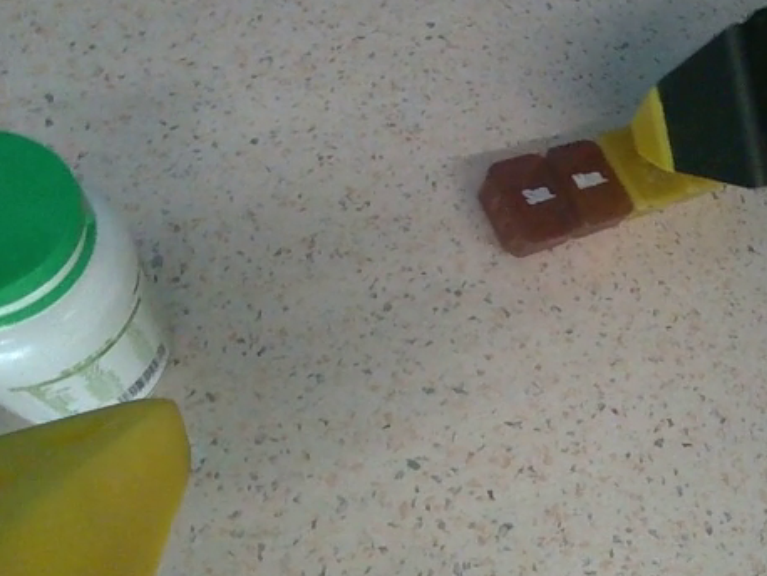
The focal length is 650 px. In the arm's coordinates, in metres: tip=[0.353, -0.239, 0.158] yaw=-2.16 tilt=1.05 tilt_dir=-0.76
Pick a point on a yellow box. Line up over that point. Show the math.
Yellow box: pixel (633, 178)
Where the gripper would land: (359, 527)
Gap right in the image ≈ 0.101 m
Gap up in the image ≈ 0.139 m
Image right, in the arm's axes = (cos(yaw), sin(yaw)) = (cos(-2.16), sin(-2.16)) = (-0.556, -0.831)
Image up, in the arm's axes = (-sin(yaw), cos(yaw)) = (0.831, -0.556)
Move = gap right * image right + gap up * image up = 0.101 * (-0.556, -0.831) + 0.139 * (0.831, -0.556) = (0.059, -0.161) m
New position = tip + move = (0.353, -0.239) + (0.059, -0.161) = (0.412, -0.400) m
Distance to move = sqrt(0.059^2 + (-0.161)^2) = 0.171 m
Lined up already (within 0.02 m)? 0.171 >= 0.02, so no
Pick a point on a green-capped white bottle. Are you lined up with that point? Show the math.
Green-capped white bottle: pixel (29, 268)
Where the gripper would land: (359, 527)
Gap right in the image ≈ -0.081 m
Gap up in the image ≈ 0.033 m
Image right, in the arm's axes = (cos(yaw), sin(yaw)) = (cos(-2.16), sin(-2.16)) = (-0.556, -0.831)
Image up, in the arm's axes = (-sin(yaw), cos(yaw)) = (0.831, -0.556)
Move = gap right * image right + gap up * image up = -0.081 * (-0.556, -0.831) + 0.033 * (0.831, -0.556) = (0.072, 0.049) m
New position = tip + move = (0.353, -0.239) + (0.072, 0.049) = (0.425, -0.190) m
Distance to move = sqrt(0.072^2 + 0.049^2) = 0.087 m
Lined up (within 0.02 m)? 0.087 >= 0.02, so no
